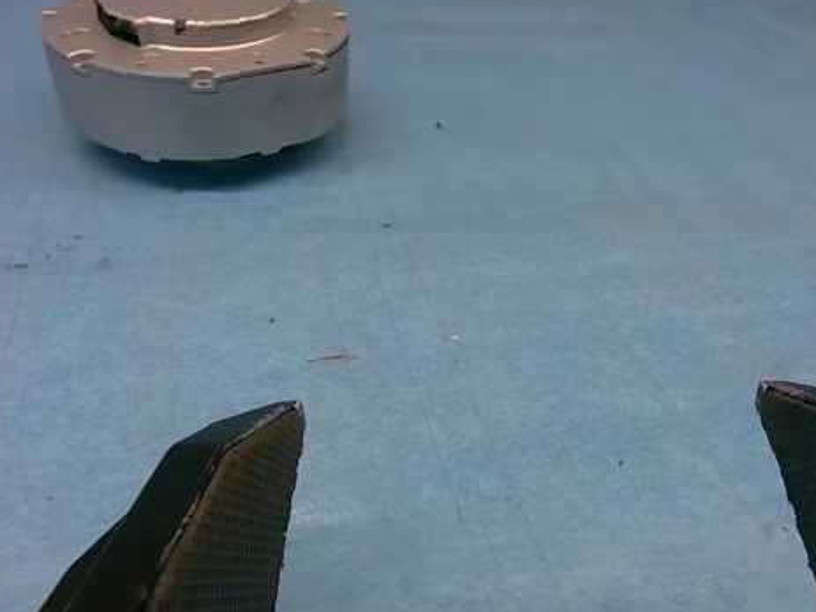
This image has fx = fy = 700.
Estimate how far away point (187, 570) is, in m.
0.067
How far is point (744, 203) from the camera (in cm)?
27.2
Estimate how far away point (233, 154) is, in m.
0.242
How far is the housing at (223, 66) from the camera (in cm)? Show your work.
Real span ≈ 9.7 cm
Endpoints: (50, 66), (348, 66)
Span in the image = 348 - 50 = 298 px
Depth = focal length × real span / span in the image = 700 × 9.7 / 298 = 22.8 cm
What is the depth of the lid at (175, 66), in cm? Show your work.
Real span ≈ 9.7 cm
Endpoints: (50, 66), (348, 66)
Span in the image = 348 - 50 = 298 px
Depth = focal length × real span / span in the image = 700 × 9.7 / 298 = 22.8 cm
